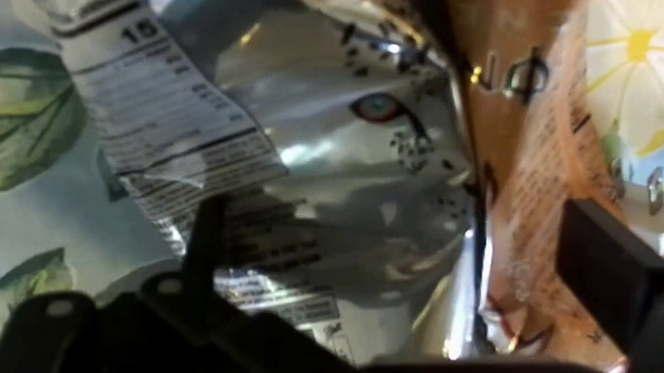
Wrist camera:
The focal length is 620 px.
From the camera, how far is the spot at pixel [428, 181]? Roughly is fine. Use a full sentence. Seen from the camera, the spot at pixel [428, 181] lies at a depth of 0.15 m.
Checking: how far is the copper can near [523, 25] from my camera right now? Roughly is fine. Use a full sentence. The distance from the camera to the copper can near [523, 25] is 0.14 m.
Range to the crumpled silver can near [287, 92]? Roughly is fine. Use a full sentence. The distance between the lens and the crumpled silver can near [287, 92] is 0.13 m.
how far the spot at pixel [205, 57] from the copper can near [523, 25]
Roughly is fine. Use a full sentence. Measured point to point, the spot at pixel [205, 57] and the copper can near [523, 25] are 0.07 m apart.
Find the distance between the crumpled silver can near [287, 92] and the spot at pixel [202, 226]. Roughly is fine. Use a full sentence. The 3D distance between the crumpled silver can near [287, 92] and the spot at pixel [202, 226] comes to 0.04 m.
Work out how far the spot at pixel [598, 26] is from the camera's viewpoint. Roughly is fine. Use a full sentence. The camera sees the spot at pixel [598, 26] at a depth of 0.20 m.
